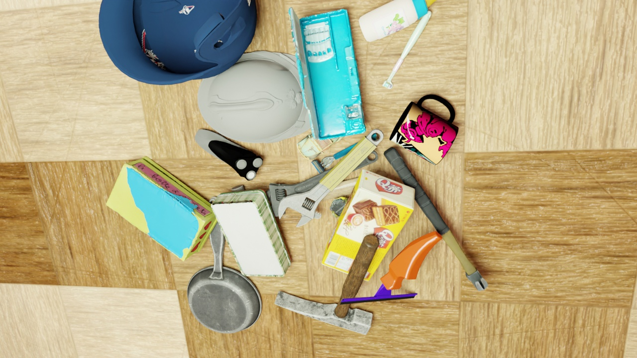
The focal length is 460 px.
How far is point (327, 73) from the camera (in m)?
0.757
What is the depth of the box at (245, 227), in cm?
97.3
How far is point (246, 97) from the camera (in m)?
0.814
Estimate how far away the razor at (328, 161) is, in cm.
92.0
